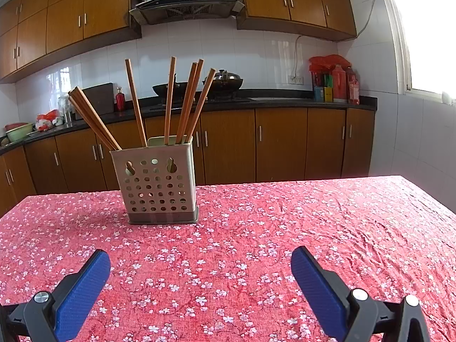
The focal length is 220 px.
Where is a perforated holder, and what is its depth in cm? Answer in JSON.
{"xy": [155, 175], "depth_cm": 33.9}
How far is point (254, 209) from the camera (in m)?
0.400
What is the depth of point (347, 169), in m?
1.554
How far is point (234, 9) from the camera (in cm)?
133.4
